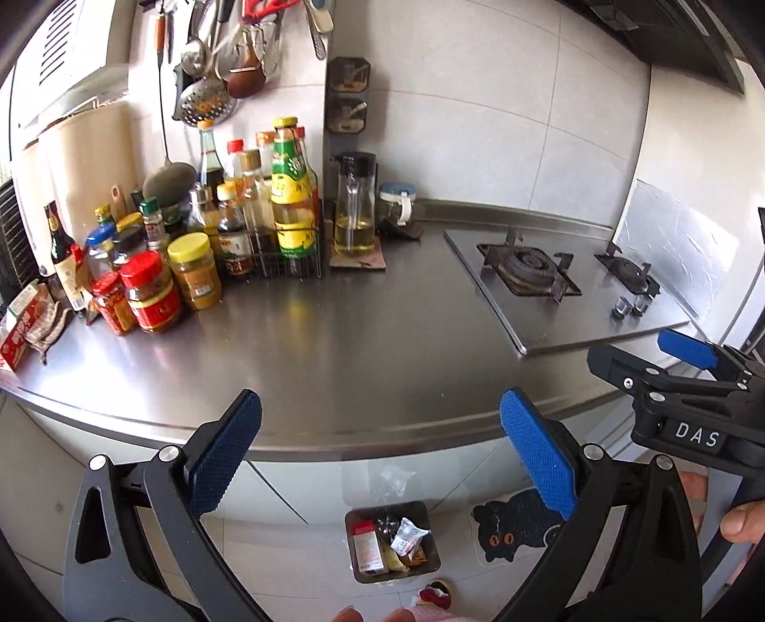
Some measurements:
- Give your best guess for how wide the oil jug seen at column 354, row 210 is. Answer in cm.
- Side to side, the width of the oil jug seen at column 354, row 210 is about 6.9 centimeters.
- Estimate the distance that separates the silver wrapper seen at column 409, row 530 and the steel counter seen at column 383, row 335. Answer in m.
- distance from the silver wrapper seen at column 409, row 530 to the steel counter seen at column 383, row 335 is roughly 0.528 meters
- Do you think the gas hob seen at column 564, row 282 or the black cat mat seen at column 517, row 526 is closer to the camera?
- Out of the gas hob seen at column 564, row 282 and the black cat mat seen at column 517, row 526, closest to the camera is the gas hob.
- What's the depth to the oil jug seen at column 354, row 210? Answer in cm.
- From the viewpoint of this photo, the oil jug seen at column 354, row 210 is 50.0 centimeters away.
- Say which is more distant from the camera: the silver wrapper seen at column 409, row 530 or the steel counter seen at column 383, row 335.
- Of the silver wrapper seen at column 409, row 530 and the steel counter seen at column 383, row 335, the camera is farther from the silver wrapper.
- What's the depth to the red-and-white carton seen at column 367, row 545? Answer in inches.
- The camera sees the red-and-white carton seen at column 367, row 545 at a depth of 21.1 inches.
